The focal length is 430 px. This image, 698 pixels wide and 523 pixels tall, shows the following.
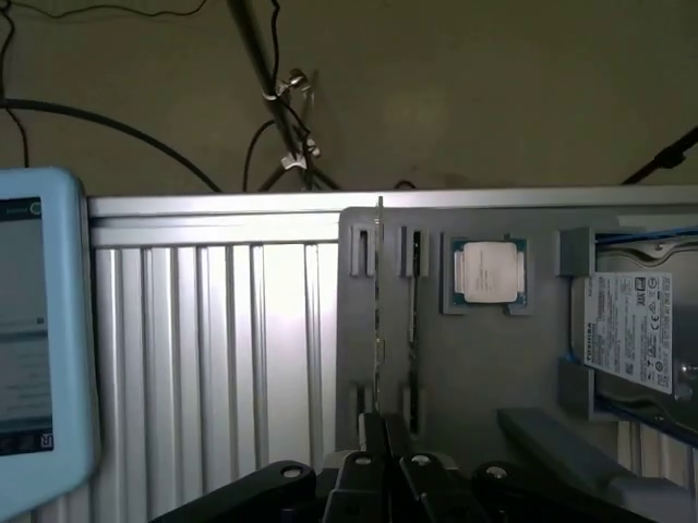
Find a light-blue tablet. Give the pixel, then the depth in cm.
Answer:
(33,349), 27.4 cm

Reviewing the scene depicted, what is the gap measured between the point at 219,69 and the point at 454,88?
2.131ft

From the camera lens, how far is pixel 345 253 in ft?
1.002

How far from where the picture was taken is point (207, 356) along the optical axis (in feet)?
1.022

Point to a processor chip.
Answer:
[488,271]

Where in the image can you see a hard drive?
(638, 328)

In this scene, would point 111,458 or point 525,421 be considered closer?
point 525,421

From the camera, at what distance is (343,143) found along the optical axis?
1.172 m

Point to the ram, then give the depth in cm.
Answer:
(378, 316), 29.9 cm

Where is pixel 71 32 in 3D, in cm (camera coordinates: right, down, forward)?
(-75.9, -64.3, 116.3)

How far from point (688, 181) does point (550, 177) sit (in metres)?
0.385

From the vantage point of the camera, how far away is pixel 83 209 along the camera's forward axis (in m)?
0.290

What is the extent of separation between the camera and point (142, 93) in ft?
3.803

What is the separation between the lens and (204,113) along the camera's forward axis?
3.808 feet

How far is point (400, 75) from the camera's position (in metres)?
1.187

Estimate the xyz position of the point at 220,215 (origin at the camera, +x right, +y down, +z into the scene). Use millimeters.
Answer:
(-94, -38, 316)

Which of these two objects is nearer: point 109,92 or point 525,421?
point 525,421

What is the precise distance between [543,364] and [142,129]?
1184mm

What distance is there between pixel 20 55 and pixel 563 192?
1446 mm

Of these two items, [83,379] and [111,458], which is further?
[111,458]

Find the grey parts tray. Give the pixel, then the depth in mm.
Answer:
[524, 372], 309 mm

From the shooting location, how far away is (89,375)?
0.917 ft

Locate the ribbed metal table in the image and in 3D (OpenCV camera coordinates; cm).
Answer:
[219,328], at (-9.4, 4.5, 31.3)
